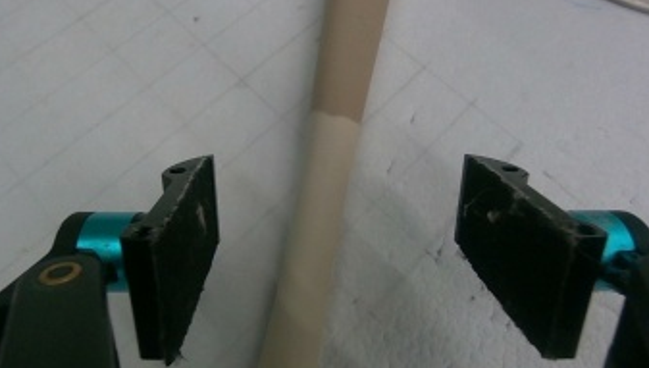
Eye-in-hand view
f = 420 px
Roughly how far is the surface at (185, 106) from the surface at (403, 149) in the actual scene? Around 7.0 cm
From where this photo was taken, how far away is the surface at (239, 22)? Around 14.4 cm
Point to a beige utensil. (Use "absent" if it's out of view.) (324, 178)
